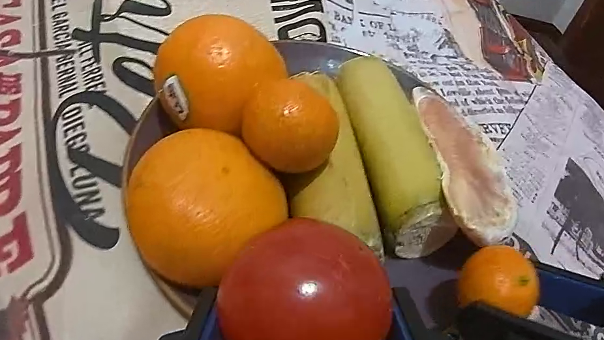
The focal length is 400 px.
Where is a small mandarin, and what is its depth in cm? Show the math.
Position in the image: (290, 123)
Opposite edges: (249, 99), (330, 153)
Span in the image = √((330 − 249)² + (153 − 99)²) = 97 px
Physical span ≈ 3.7 cm
Depth = focal length × physical span / span in the image = 400 × 3.7 / 97 = 15.3 cm
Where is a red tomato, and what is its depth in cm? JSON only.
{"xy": [302, 300], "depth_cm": 8.9}
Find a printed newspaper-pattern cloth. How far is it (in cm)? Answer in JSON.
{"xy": [0, 139], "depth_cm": 17.8}
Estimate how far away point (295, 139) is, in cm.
14.5
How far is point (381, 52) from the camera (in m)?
0.303
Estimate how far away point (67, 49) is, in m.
0.229
